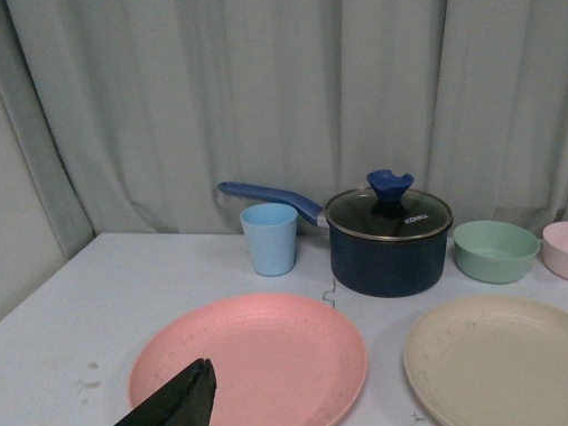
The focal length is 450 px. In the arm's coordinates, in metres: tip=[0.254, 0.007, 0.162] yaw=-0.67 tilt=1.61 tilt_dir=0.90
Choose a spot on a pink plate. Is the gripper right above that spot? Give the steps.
Pink plate: at (252, 369)
Spot straight below the gripper: below the picture
Error right in the picture ≈ -0.101 m
Error up in the picture ≈ 0.281 m
Picture right, in the arm's axes = (cos(yaw), sin(yaw)) = (cos(-0.67), sin(-0.67)) = (0.784, -0.621)
Picture up, in the arm's axes = (-sin(yaw), cos(yaw)) = (0.621, 0.784)
Move = error right × picture right + error up × picture up = -0.101 × (0.784, -0.621) + 0.281 × (0.621, 0.784) = (0.095, 0.283) m
New position = tip + move = (0.254, 0.007) + (0.095, 0.283) = (0.349, 0.290) m
Distance to move = √(0.095² + 0.283²) = 0.299 m
Lined up (within 0.02 m)? 0.299 ≥ 0.02, so no
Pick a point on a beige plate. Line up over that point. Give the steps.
Beige plate: at (515, 376)
Spot straight below the gripper: below the picture
Error right in the picture ≈ 0.166 m
Error up in the picture ≈ 0.267 m
Picture right, in the arm's axes = (cos(yaw), sin(yaw)) = (cos(-0.67), sin(-0.67)) = (0.784, -0.621)
Picture up, in the arm's axes = (-sin(yaw), cos(yaw)) = (0.621, 0.784)
Move = error right × picture right + error up × picture up = 0.166 × (0.784, -0.621) + 0.267 × (0.621, 0.784) = (0.296, 0.106) m
New position = tip + move = (0.254, 0.007) + (0.296, 0.106) = (0.550, 0.113) m
Distance to move = √(0.296² + 0.106²) = 0.314 m
Lined up before moving (within 0.02 m)? 0.314 ≥ 0.02, so no
